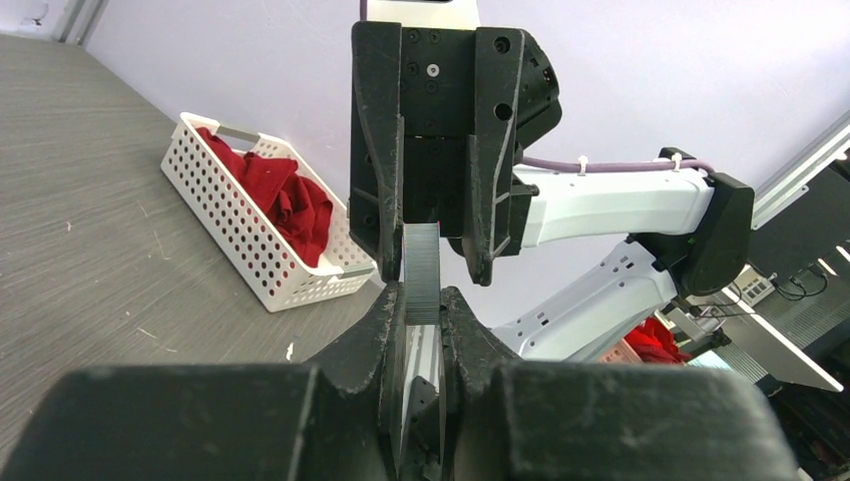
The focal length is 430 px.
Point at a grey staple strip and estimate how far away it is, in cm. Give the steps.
Pixel: (420, 246)
Opposite edges: (421, 223), (421, 324)
Span in pixels = 324 - 223 = 101 px
Physical span ≈ 3.6 cm
Depth = focal length × physical span / span in pixels = 430 × 3.6 / 101 = 15.3 cm
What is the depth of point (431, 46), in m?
0.201
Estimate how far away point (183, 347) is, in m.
0.398
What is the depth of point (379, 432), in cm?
7.2
